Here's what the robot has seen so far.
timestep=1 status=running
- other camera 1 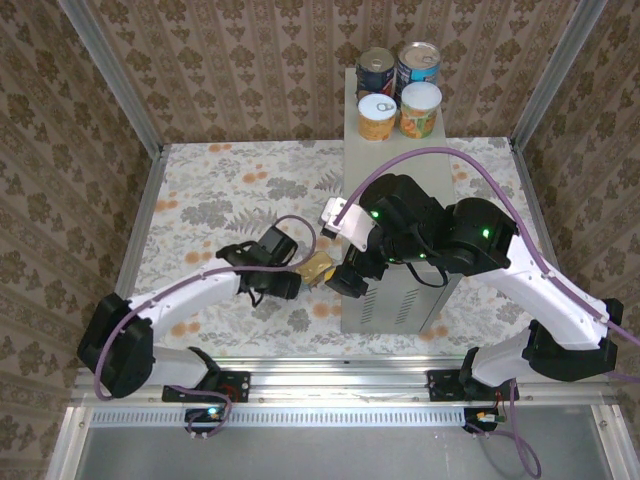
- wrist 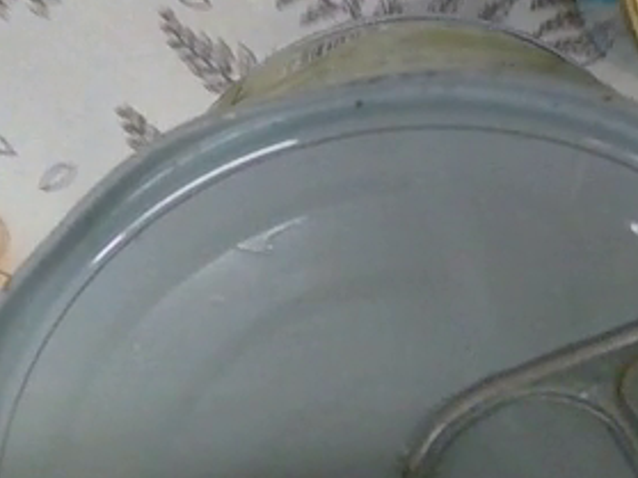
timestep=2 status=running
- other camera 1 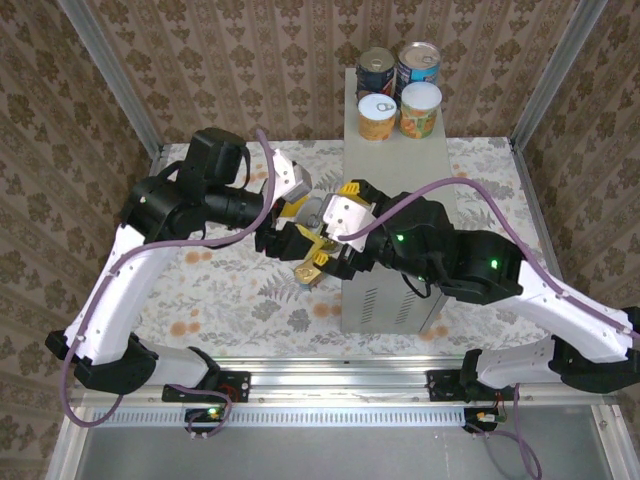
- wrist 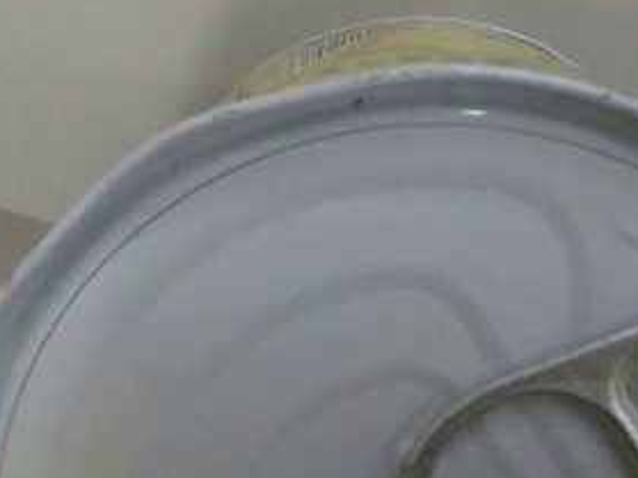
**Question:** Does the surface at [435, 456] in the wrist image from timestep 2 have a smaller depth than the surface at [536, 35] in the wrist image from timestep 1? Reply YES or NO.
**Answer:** YES

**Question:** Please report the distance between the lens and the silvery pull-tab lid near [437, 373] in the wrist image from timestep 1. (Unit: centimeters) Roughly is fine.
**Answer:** 7 cm

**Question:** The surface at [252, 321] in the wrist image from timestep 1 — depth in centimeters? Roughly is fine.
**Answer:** 7 cm

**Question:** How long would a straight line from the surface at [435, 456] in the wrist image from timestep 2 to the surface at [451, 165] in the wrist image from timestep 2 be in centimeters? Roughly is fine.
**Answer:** 2 cm

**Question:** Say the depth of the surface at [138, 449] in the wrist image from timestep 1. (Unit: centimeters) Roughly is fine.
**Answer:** 7 cm

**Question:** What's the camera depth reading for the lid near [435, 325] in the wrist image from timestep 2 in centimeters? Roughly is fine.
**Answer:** 7 cm

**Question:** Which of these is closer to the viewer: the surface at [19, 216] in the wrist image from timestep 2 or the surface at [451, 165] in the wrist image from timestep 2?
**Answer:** The surface at [451, 165] in the wrist image from timestep 2

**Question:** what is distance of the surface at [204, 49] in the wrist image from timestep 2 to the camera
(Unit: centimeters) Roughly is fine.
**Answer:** 19 cm

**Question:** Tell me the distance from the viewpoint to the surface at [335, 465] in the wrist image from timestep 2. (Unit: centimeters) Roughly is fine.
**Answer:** 7 cm

